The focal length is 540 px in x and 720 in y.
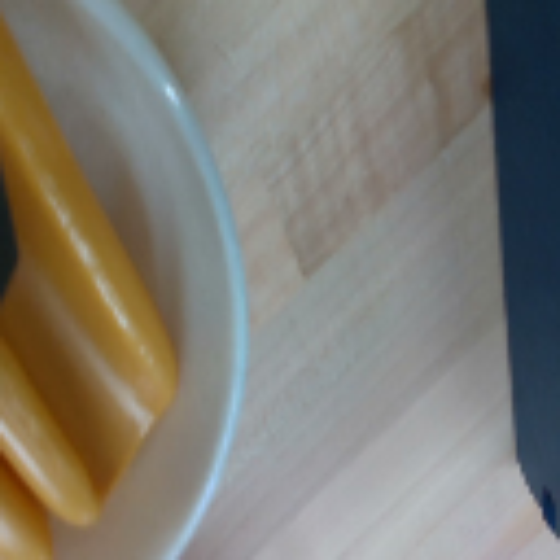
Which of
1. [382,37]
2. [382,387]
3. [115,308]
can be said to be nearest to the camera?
[115,308]

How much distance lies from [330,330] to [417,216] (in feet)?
0.125

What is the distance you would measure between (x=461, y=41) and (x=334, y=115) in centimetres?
3.9

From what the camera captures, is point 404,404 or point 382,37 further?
point 404,404

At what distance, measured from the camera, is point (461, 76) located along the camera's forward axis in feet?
0.496

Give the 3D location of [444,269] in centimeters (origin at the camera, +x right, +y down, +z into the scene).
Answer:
(5.5, -0.2, 18.1)

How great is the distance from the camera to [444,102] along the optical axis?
0.152 metres

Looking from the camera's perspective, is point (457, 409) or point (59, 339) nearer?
point (59, 339)

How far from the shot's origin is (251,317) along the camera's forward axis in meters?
0.158

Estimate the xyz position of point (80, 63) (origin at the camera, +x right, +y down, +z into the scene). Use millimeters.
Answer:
(-36, -29, 98)

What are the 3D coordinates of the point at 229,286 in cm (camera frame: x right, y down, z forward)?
(-0.9, 0.1, 9.8)

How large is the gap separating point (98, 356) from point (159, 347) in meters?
0.011

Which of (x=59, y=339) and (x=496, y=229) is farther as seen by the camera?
(x=496, y=229)

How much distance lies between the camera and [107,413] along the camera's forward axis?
0.350 ft

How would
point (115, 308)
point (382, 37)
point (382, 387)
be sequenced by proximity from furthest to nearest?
point (382, 387) → point (382, 37) → point (115, 308)

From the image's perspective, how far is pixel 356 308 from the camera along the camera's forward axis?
173 millimetres

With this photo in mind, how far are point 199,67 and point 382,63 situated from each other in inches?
1.90

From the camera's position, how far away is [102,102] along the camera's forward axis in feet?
0.337

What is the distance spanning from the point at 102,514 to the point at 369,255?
0.093 metres

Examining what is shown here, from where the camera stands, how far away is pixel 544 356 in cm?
18.6

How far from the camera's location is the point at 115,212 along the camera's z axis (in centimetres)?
11.3

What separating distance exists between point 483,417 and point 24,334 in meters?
0.187

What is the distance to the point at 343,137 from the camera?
0.144m
